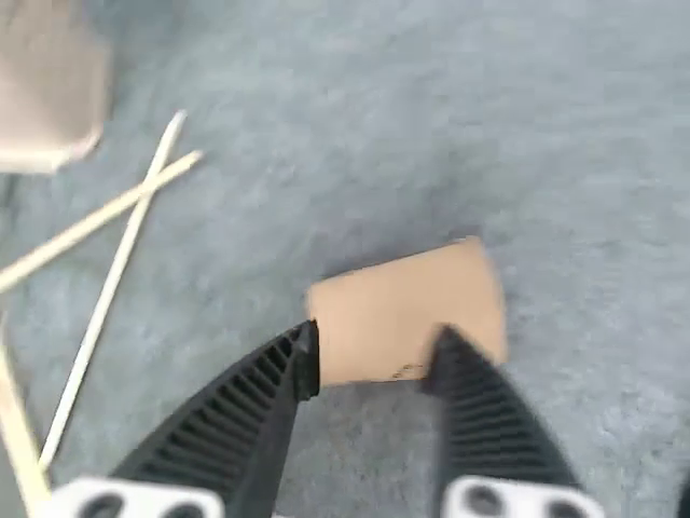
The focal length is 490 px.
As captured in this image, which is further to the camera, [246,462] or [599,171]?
[599,171]

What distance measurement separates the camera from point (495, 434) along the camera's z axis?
0.092 meters

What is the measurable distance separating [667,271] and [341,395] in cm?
22.4

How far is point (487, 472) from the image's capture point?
8.2 centimetres

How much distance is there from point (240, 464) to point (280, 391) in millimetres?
23

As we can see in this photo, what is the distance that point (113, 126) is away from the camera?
28.6cm

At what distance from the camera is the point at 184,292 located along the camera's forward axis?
27.5 centimetres

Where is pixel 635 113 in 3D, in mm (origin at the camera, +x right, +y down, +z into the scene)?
(198, -94, 332)

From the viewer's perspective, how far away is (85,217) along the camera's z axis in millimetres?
275

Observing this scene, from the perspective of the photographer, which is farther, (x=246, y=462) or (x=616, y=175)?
(x=616, y=175)

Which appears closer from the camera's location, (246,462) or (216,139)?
(246,462)

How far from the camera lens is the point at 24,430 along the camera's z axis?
248mm

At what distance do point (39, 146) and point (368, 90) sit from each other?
0.642 ft

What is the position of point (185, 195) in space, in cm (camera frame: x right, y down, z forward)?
(-9.0, -3.4, 28.6)

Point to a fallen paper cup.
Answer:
[404,319]

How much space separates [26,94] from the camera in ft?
0.767

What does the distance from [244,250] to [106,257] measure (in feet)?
0.246

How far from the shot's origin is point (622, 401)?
29.7 centimetres
